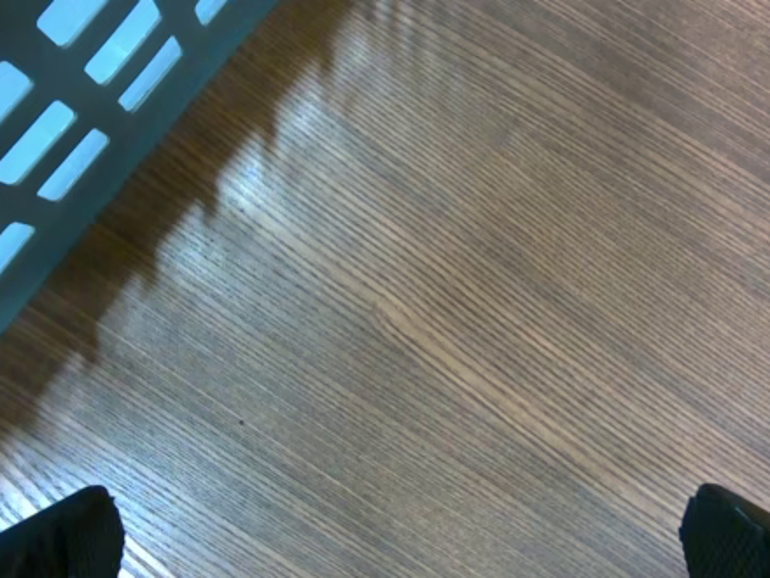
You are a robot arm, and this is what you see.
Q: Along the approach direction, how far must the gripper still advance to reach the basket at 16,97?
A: 2.9 in.
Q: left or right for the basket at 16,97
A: Left.
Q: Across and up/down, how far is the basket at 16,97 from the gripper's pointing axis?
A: Left by 3.7 in and up by 2.4 in.
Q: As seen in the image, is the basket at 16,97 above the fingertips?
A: Yes.
